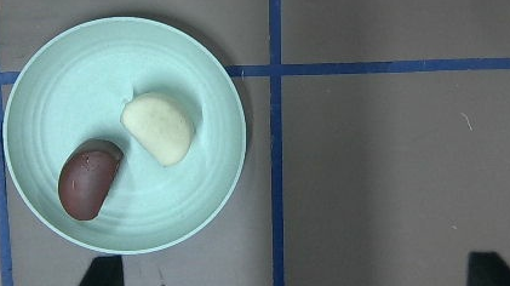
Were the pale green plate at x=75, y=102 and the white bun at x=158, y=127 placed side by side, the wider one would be the pale green plate.
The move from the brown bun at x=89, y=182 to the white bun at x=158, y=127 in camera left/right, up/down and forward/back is 0.056 metres to the right, 0.044 metres up and 0.002 metres back.
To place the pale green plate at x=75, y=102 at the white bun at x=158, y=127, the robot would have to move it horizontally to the right in the image.
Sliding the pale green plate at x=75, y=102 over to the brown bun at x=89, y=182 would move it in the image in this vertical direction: down.
